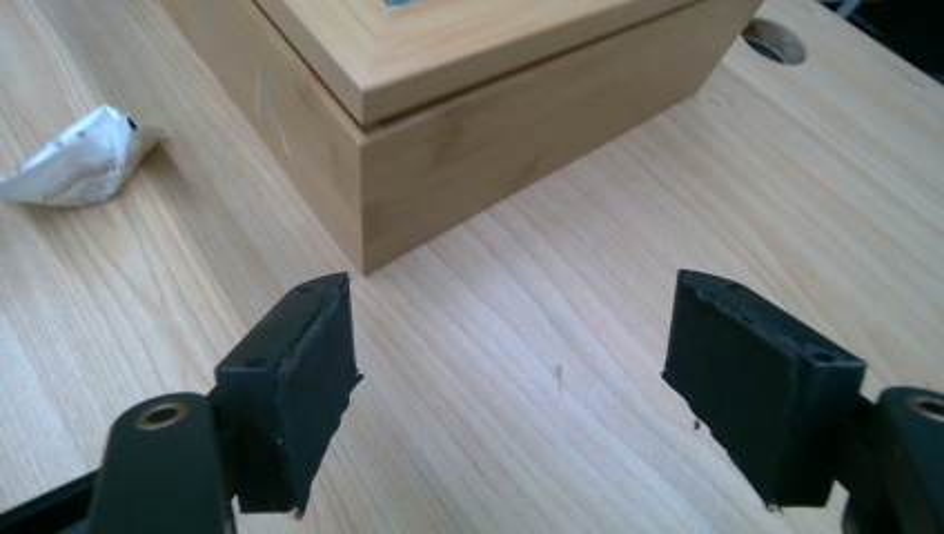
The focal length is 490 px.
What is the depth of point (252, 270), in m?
0.182
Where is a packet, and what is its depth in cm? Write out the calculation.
Position in the image: (79, 156)
Edge pixels: (59, 135), (107, 198)
Apparent size = √((107 - 59)² + (198 - 135)²) = 79 px
Actual size ≈ 2.6 cm
Distance from the camera = focal length × actual size / apparent size = 490 × 2.6 / 79 = 16.1 cm
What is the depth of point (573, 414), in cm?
17.7
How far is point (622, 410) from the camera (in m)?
0.181
